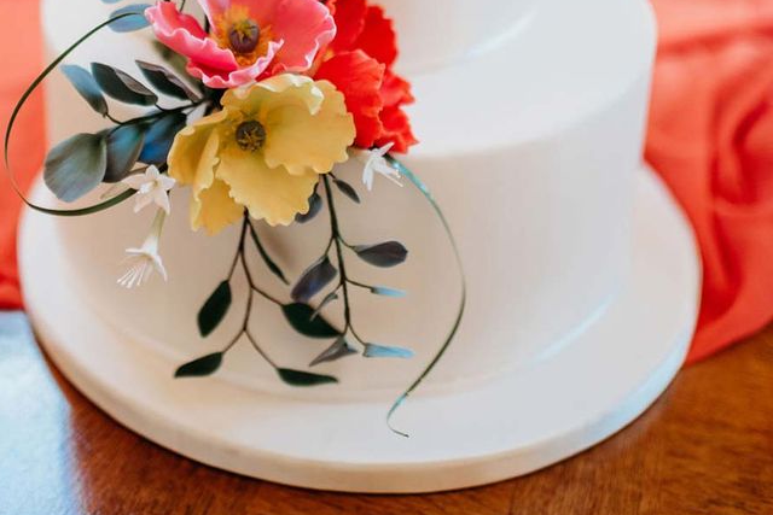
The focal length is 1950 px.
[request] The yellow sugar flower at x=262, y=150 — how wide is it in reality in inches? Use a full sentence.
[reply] The span of the yellow sugar flower at x=262, y=150 from edge to edge is 2.8 inches.
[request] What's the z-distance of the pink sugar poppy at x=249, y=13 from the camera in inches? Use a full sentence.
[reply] The distance from the camera to the pink sugar poppy at x=249, y=13 is 30.7 inches.
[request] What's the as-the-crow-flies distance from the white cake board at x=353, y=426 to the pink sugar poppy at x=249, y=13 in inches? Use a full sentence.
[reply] Going straight from the white cake board at x=353, y=426 to the pink sugar poppy at x=249, y=13 covers 8.0 inches.
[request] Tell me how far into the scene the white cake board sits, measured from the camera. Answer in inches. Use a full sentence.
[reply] The camera depth at the white cake board is 34.1 inches.
